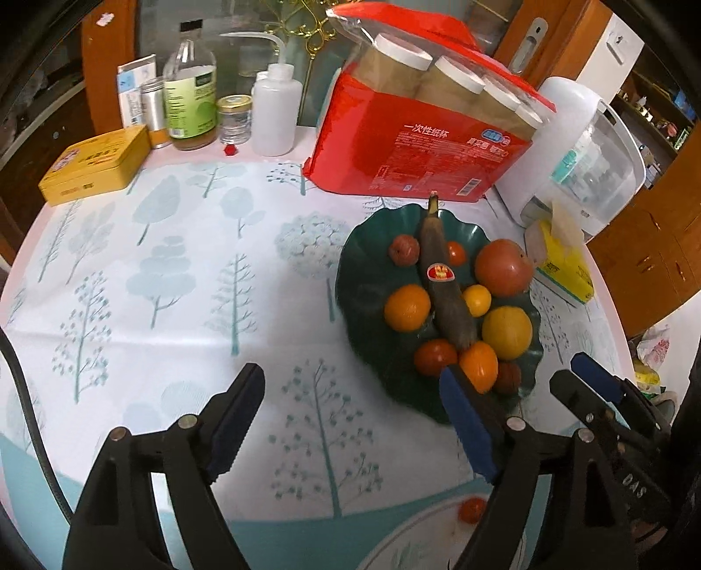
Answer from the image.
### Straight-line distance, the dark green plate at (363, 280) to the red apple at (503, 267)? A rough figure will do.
0.15 m.

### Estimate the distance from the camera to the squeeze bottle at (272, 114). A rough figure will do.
0.27 m.

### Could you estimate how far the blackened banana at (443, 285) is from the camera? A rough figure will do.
0.23 m.

